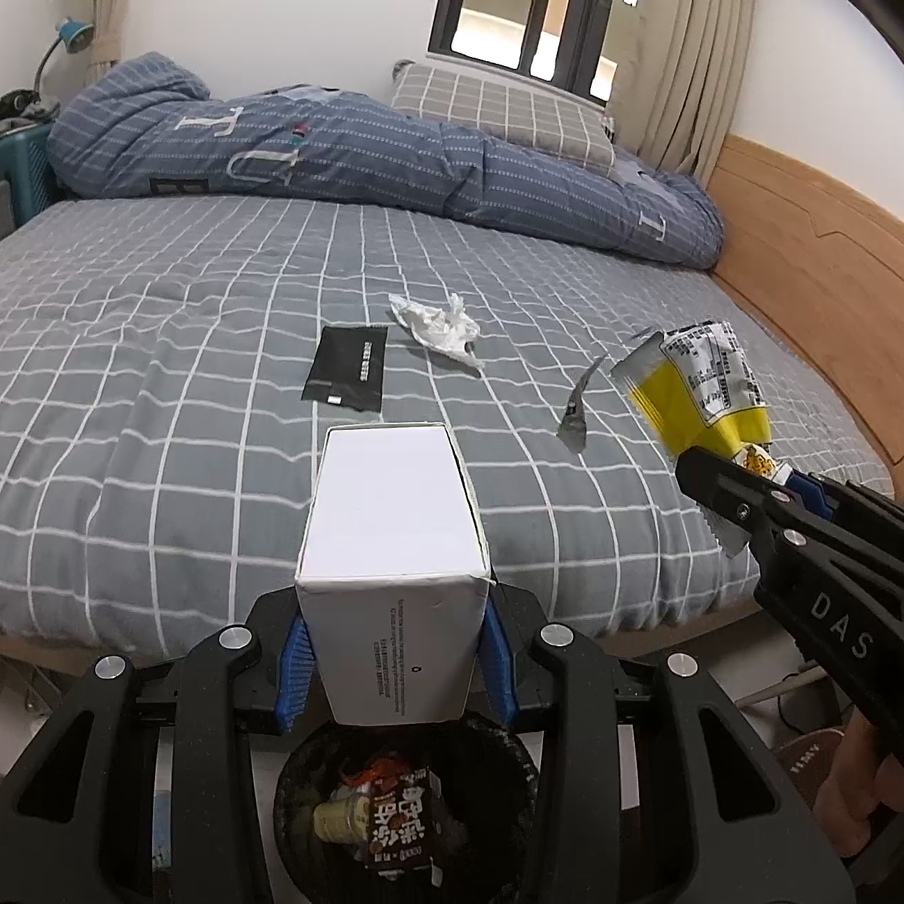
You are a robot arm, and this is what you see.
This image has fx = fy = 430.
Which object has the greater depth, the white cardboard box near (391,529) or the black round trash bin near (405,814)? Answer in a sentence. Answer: Measured from the camera, the farther of the white cardboard box near (391,529) and the black round trash bin near (405,814) is the black round trash bin.
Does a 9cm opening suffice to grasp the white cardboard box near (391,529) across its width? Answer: Yes.
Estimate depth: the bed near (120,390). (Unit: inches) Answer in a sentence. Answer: The bed near (120,390) is at a depth of 10.9in.
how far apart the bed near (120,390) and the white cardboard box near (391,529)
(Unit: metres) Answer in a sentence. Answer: Going straight from the bed near (120,390) to the white cardboard box near (391,529) covers 0.285m.
